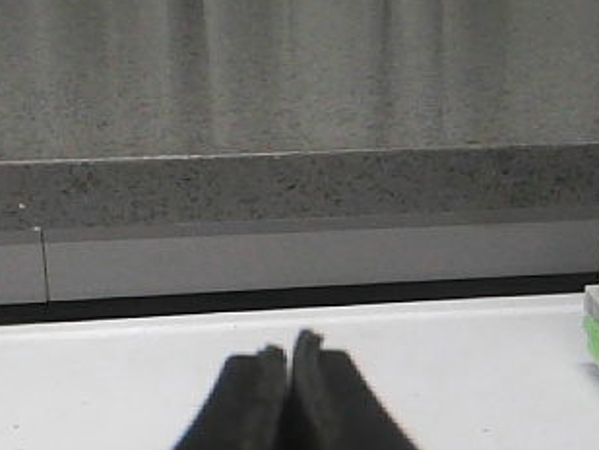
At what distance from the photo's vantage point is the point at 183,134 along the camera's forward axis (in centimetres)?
53.0

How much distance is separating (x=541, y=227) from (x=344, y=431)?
1.568 feet

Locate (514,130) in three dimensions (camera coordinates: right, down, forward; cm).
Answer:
(12.2, -5.4, 54.1)

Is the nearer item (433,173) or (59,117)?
(433,173)

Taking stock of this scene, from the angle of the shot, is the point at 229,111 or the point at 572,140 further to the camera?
the point at 229,111

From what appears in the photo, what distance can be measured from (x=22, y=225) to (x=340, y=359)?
41.3 centimetres

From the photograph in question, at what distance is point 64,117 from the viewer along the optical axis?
559 mm

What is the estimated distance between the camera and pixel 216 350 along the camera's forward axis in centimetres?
50.4

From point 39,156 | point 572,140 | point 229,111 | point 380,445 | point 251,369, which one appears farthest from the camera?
point 229,111

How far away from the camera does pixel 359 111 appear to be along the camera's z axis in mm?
576

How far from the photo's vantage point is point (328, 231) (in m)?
0.54

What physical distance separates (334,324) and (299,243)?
0.05 m

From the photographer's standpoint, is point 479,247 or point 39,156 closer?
point 39,156

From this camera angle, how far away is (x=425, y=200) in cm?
52.5

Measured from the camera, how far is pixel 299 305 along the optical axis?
0.56 metres

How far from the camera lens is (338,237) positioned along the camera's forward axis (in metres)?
0.54

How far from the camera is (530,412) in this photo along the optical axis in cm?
45.5

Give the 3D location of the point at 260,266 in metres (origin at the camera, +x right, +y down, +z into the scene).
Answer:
(-0.022, 0.024, 0.544)

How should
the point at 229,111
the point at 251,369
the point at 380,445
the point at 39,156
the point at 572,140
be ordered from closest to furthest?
the point at 380,445 < the point at 251,369 < the point at 39,156 < the point at 572,140 < the point at 229,111

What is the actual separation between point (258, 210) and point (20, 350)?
0.15 metres

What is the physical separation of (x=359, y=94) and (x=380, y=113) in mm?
45

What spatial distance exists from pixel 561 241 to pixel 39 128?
0.31m

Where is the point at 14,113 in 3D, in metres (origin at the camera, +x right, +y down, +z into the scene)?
(-0.171, -0.067, 0.566)
